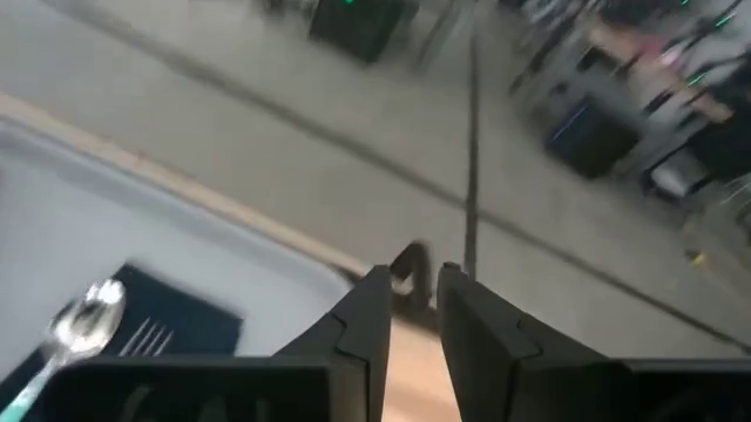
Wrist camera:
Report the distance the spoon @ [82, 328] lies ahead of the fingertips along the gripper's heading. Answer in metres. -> 0.13 m or so.
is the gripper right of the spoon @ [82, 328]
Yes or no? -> Yes
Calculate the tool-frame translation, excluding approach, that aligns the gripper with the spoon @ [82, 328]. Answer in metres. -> Go 0.22 m left and 0.12 m down.
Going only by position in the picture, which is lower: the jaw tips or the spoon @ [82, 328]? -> The spoon @ [82, 328] is lower in the picture.
